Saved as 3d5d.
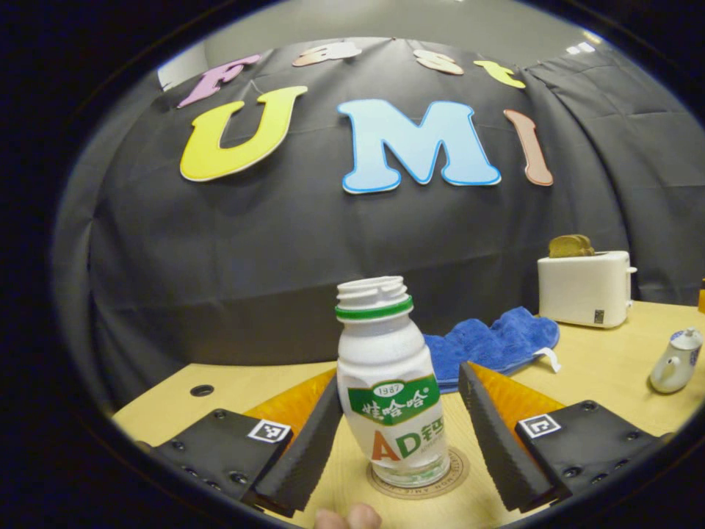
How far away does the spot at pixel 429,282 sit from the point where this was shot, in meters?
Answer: 0.445 meters
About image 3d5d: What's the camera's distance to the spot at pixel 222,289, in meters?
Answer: 0.441 meters
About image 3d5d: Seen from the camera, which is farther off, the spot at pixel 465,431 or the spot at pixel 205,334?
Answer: the spot at pixel 205,334
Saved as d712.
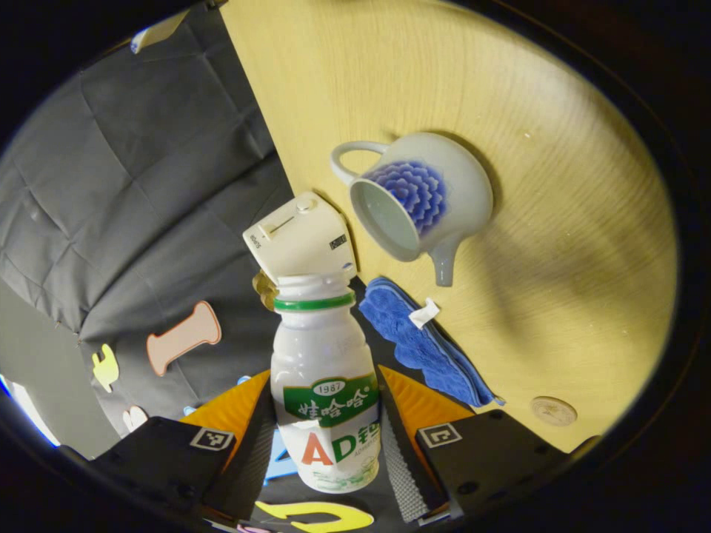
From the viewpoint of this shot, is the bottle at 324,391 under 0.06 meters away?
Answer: no
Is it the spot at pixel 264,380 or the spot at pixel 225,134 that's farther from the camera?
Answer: the spot at pixel 225,134
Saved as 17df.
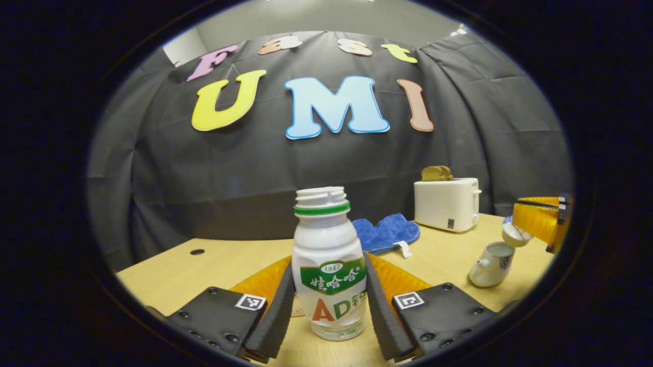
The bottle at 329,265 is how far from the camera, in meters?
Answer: 0.083 meters
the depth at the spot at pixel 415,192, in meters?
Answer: 0.479 meters
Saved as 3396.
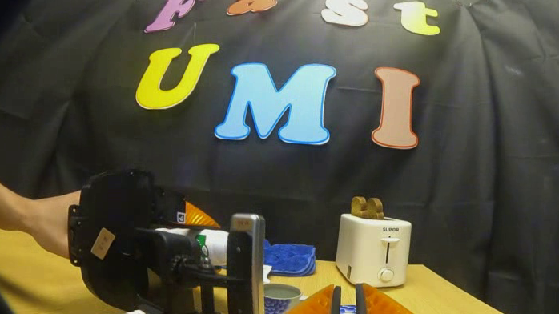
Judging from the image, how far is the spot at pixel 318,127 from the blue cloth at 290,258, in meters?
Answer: 0.418 meters
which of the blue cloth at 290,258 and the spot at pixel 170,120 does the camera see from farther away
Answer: the spot at pixel 170,120
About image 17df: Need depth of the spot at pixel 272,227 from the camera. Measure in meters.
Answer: 0.513 meters
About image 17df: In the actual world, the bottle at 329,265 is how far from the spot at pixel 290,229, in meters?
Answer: 0.457 meters
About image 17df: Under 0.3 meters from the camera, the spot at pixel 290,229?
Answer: no
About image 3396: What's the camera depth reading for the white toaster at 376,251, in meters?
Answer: 0.433 meters
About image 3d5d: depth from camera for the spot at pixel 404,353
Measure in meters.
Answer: 0.103 meters
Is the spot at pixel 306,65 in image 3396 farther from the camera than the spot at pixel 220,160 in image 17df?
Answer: yes
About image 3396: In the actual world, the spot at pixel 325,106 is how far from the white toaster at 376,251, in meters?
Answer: 0.497 meters
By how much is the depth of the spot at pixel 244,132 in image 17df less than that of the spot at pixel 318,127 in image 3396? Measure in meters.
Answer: 0.251 meters
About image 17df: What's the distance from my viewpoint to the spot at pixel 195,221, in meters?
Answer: 0.489 meters
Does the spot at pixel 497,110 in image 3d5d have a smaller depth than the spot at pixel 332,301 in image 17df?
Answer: no
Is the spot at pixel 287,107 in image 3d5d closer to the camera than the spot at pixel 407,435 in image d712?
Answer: no
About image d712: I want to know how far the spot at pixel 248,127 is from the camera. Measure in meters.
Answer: 0.432 meters
